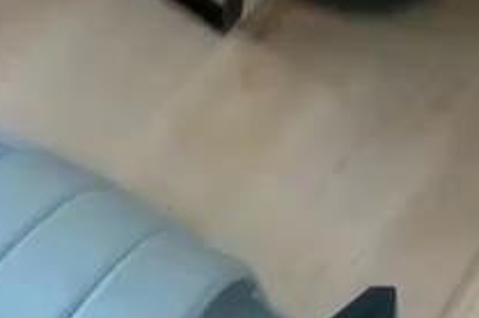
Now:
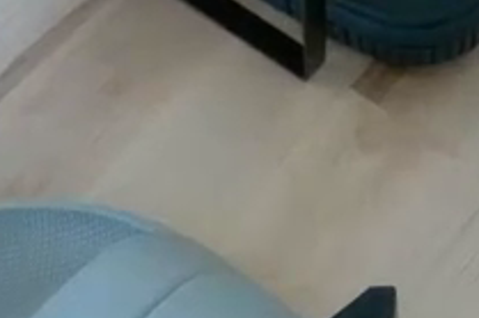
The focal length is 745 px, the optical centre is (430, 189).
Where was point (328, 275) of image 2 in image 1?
[214, 202]
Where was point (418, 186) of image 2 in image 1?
[301, 121]
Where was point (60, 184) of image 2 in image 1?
out of view
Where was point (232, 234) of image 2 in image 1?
[117, 162]
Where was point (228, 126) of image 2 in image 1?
[112, 58]
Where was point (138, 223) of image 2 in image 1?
[23, 142]
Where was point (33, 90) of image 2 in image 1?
out of view
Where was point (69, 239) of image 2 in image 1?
out of view
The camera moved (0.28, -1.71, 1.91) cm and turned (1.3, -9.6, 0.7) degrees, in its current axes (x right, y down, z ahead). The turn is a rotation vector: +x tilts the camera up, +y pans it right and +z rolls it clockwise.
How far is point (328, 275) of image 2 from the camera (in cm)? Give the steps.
Match in image 1: (214, 202)
Lens distortion: small
With the camera's turn undone = (214, 202) rotated by (-1.3, 9.6, -0.7) degrees = (344, 220)
Disparity in y = 220 - 275 = -55 px
Pixels from centre = 220 - 189 = 31 px
Depth = (focal length * move down - pixels from centre * move ahead) / disparity = (745 * (-1.71) - 31 * 1.91) / (-55) = (-1273.95 - 59.21) / (-55) = -1333.16 / (-55) = 24.2 cm
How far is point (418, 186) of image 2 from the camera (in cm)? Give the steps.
Match in image 1: (301, 121)
Lens distortion: small
With the camera's turn undone = (301, 121) rotated by (-1.3, 9.6, -0.7) degrees = (427, 140)
Disparity in y = 140 - 186 = -46 px
Pixels from centre = 140 - 189 = -49 px
Depth = (focal length * move down - pixels from centre * move ahead) / disparity = (745 * (-1.71) - (-49) * 1.91) / (-46) = (-1273.95 - (-93.59)) / (-46) = -1180.36 / (-46) = 25.7 cm
